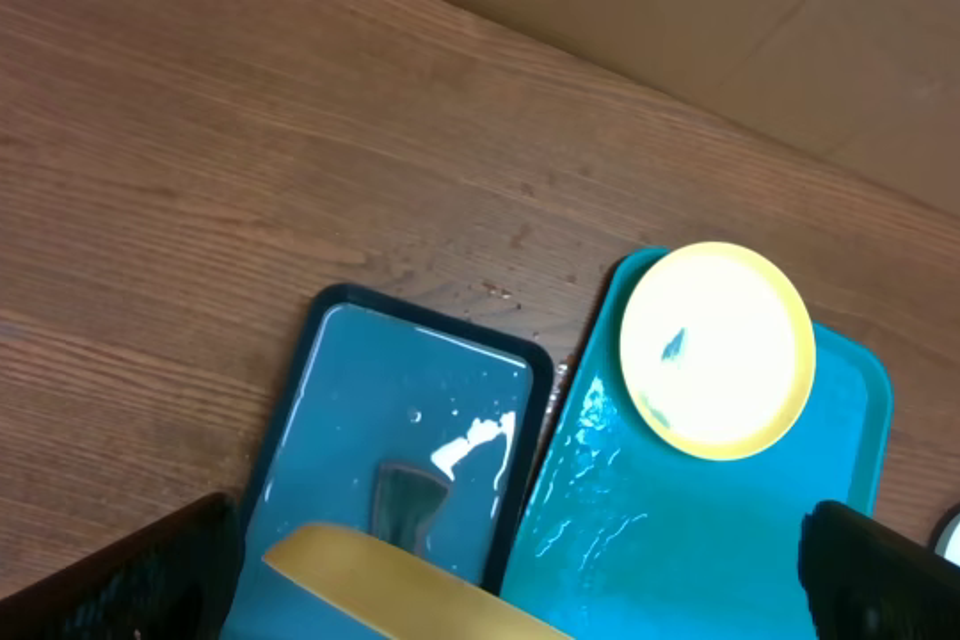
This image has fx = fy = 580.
[request] remaining end effector advance to the small tray at (399, 427) in inches? Number only.
[reply] 11.4
[request] Where does the small tray at (399, 427) sit laterally compared with the fingertips in inches?
[reply] 3.7 to the left
